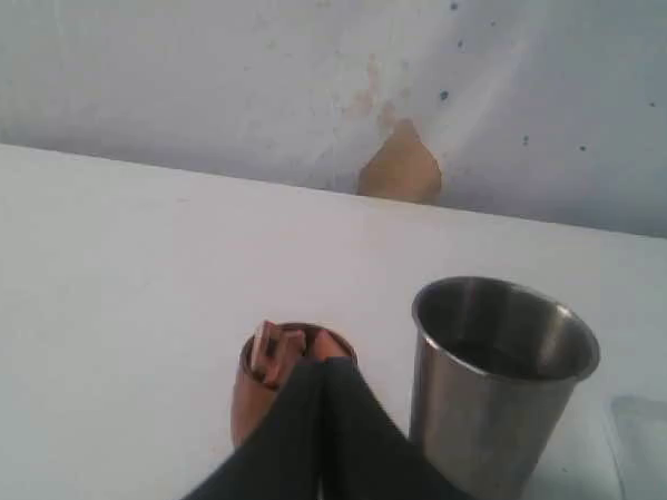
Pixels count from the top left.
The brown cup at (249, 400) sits 29.1 centimeters from the camera.
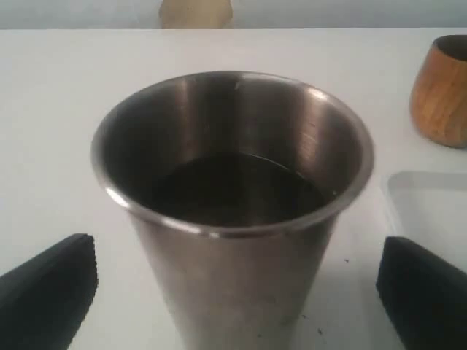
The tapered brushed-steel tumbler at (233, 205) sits 17.1 centimeters from the camera.
